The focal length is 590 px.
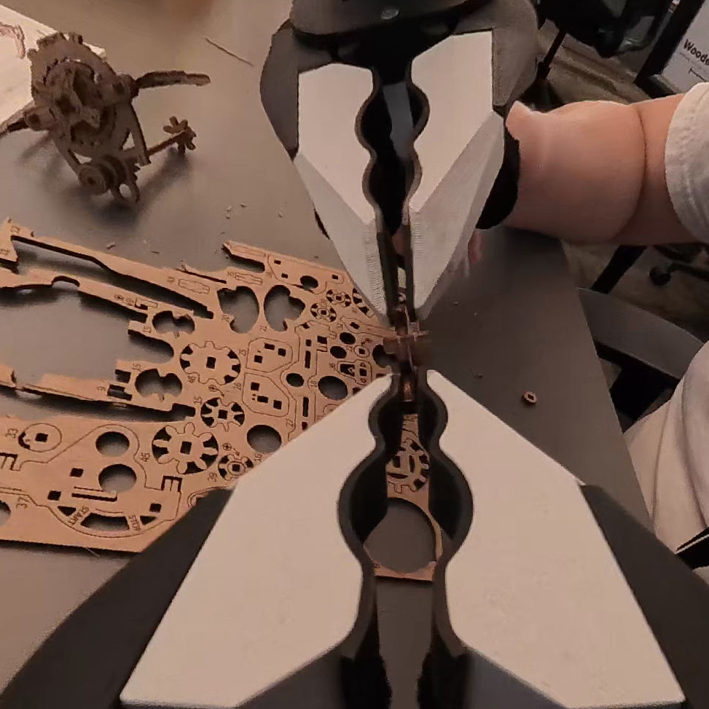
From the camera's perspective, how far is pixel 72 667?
0.07 meters

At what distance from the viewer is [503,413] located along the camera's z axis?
288mm

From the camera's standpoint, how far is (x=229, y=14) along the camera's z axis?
1.597 ft

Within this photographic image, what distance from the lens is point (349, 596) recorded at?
74 mm

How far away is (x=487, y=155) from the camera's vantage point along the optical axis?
167 millimetres

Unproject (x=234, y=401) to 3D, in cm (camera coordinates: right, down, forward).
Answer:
(-4.5, 2.1, 23.7)

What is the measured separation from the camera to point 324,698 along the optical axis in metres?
0.07

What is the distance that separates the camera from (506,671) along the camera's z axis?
0.06 metres

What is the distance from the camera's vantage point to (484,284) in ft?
1.19

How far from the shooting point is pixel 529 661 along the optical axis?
63mm
